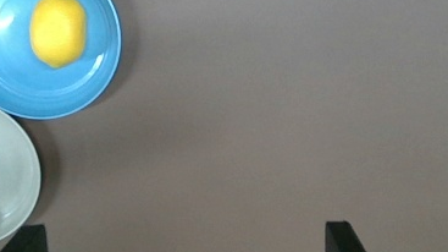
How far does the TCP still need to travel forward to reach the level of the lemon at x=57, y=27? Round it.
0.36 m.
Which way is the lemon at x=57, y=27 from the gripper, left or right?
Left.
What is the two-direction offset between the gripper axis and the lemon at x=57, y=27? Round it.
Left by 0.16 m; up by 0.05 m.
